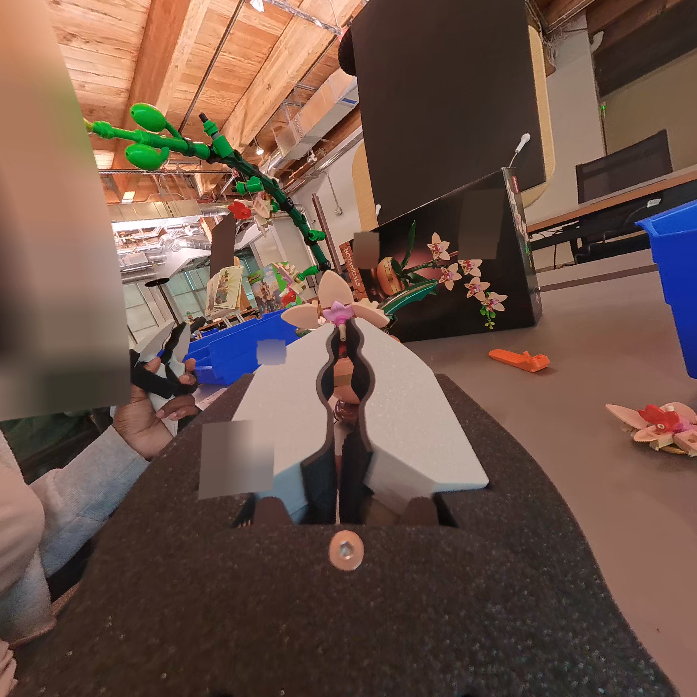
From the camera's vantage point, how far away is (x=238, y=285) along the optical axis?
1224mm

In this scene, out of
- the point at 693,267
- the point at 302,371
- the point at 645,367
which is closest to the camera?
the point at 302,371

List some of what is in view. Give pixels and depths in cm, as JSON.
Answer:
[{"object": "small lego orchid flower", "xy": [335, 307], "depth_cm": 13.7}, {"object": "orange brick separator", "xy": [518, 360], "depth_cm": 28.4}, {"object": "blue bin", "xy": [675, 286], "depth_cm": 16.5}, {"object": "grey table", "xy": [565, 396], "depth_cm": 21.9}, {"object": "green lego stem", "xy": [241, 170], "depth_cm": 17.8}, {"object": "lego set box", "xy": [452, 271], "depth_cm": 40.0}]

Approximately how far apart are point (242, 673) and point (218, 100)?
5.197 meters

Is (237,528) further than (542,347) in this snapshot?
No

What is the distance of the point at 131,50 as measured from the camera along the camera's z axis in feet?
9.053

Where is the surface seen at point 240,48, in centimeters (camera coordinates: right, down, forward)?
(-115.5, -321.9, 313.7)

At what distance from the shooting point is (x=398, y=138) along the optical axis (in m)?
0.524

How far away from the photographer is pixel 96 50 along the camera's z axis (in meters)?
2.646

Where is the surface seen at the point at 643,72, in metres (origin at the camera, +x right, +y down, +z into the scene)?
(4.077, -3.816, 4.037)

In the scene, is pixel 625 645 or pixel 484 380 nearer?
pixel 625 645

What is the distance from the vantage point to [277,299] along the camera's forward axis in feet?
3.884

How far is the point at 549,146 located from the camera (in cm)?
38.2

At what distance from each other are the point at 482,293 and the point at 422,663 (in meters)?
0.404

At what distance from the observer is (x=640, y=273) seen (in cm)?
41.9

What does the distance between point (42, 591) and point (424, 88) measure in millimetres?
787

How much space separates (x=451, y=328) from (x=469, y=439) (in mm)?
387

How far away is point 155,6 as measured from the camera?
2.421m
